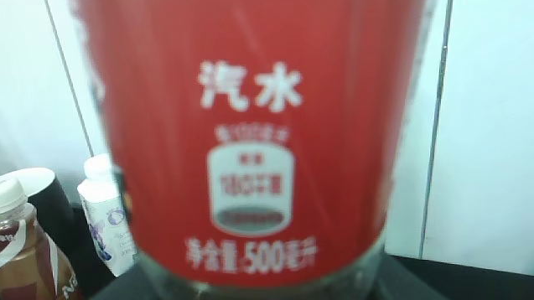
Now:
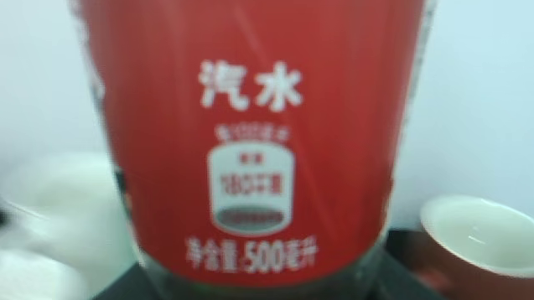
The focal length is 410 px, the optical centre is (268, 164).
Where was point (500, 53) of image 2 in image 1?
out of view
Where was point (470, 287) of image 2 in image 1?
out of view
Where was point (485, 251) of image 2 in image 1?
out of view
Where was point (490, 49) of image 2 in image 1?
out of view
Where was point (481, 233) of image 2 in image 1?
out of view
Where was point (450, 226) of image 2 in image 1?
out of view
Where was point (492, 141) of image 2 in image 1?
out of view
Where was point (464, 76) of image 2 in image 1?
out of view
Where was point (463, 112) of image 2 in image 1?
out of view
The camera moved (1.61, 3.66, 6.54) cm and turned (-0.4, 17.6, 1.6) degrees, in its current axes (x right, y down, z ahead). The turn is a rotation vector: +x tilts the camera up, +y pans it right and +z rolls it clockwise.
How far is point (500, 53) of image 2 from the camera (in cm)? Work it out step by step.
Match in image 1: out of view, so can't triangulate
Depth ≈ 34.2 cm
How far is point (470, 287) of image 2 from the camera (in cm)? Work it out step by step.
Match in image 1: out of view, so can't triangulate
Depth ≈ 25.6 cm
